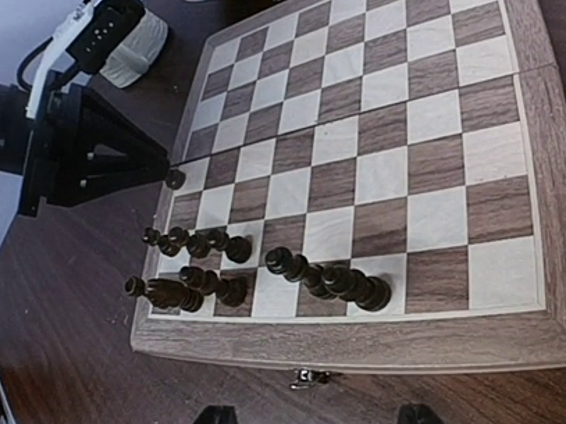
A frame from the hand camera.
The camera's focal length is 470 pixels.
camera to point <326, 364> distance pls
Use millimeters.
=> ~223 millimeters
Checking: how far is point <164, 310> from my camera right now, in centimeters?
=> ~30.8 centimeters
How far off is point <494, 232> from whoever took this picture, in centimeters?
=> ~19.5 centimeters
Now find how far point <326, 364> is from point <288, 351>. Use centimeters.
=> ~2.4 centimeters
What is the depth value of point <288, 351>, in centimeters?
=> ~23.8 centimeters
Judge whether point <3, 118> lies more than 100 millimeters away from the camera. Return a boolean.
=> true
